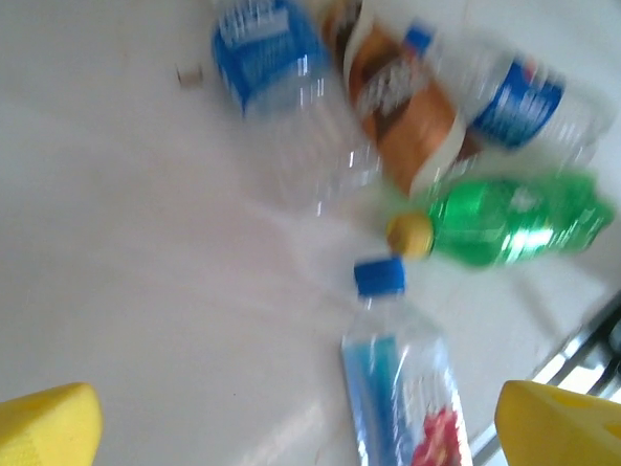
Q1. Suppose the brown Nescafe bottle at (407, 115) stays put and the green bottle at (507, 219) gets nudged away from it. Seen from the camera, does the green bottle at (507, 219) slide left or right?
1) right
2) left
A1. 1

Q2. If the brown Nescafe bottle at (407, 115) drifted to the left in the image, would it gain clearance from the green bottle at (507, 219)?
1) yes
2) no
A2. 1

